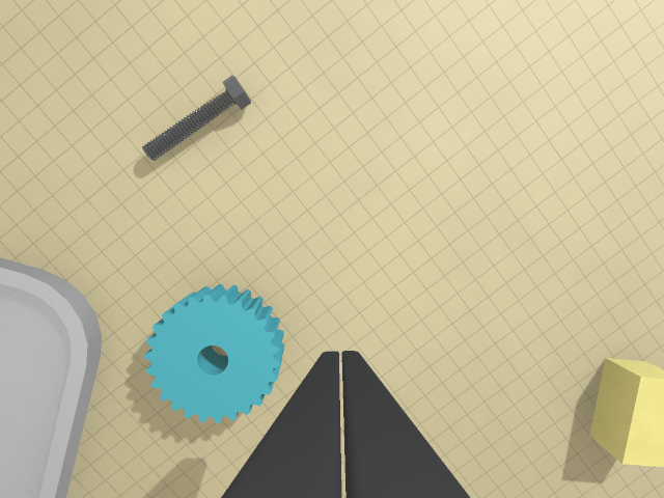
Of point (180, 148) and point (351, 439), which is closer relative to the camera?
point (351, 439)

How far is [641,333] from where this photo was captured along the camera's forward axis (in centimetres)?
19.0

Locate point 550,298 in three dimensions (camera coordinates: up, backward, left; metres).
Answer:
(-0.025, -0.186, -0.111)

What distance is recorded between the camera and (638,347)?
191 millimetres

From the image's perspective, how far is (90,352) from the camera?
0.173 metres

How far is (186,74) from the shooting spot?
0.167 meters

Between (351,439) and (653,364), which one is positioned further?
(653,364)

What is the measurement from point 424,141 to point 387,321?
9.0 cm

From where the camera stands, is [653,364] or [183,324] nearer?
[183,324]

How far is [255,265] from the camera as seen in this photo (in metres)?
0.179

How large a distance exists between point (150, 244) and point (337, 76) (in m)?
0.119

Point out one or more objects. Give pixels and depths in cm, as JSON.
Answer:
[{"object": "block", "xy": [631, 412], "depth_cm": 17.3}, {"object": "bolt", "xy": [198, 118], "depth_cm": 16.0}, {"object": "gear", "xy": [206, 368], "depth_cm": 16.6}]

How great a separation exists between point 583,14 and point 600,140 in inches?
2.31

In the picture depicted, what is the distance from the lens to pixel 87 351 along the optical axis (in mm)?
170

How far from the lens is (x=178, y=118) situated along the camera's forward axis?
0.169 metres

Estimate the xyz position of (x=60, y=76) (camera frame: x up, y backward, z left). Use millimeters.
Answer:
(78, -165, 123)

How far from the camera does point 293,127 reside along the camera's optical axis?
172mm

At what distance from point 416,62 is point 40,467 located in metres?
0.271
